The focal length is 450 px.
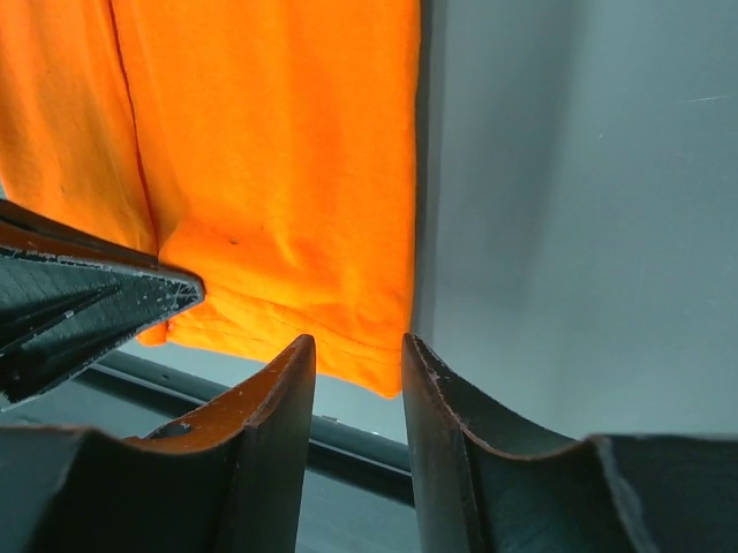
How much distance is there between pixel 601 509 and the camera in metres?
0.032

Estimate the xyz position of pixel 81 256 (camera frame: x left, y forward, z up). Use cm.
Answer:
(10.5, 16.3, 0.9)

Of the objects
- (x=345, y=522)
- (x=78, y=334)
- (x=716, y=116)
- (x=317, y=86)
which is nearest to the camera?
(x=716, y=116)

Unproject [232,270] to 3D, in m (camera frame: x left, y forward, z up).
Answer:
(0.057, 0.190, 0.004)

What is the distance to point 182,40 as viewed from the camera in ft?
0.525

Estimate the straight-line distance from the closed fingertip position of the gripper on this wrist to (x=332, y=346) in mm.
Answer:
38

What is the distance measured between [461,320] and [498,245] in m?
0.033

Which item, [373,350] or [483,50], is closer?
[483,50]

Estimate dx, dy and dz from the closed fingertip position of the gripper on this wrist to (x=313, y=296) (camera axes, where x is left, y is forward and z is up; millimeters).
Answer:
(19, 32, 14)

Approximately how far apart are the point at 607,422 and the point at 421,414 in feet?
0.332

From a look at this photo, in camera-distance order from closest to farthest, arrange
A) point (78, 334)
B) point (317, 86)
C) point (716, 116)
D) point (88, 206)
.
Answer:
point (716, 116)
point (317, 86)
point (78, 334)
point (88, 206)

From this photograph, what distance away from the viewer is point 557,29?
0.395ft

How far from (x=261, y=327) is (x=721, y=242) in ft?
0.549

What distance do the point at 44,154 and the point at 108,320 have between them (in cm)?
10.9

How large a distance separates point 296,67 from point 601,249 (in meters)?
0.114

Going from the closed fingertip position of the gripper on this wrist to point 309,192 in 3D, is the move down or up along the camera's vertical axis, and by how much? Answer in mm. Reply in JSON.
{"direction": "up", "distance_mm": 52}

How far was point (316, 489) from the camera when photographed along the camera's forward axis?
25.0 cm

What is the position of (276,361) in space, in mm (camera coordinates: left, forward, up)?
(24, 115, -21)

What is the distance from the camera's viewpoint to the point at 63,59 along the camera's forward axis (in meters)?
0.192

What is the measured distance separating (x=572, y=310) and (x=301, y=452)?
3.90 inches

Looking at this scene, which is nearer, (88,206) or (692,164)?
(692,164)

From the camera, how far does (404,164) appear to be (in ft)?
0.481

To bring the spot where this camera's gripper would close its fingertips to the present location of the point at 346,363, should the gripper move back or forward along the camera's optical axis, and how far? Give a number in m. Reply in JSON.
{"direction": "forward", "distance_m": 0.035}

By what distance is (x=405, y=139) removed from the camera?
0.470 ft

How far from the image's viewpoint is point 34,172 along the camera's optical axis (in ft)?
0.763

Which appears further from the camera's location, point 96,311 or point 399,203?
point 96,311

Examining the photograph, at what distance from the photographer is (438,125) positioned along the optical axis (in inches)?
5.65
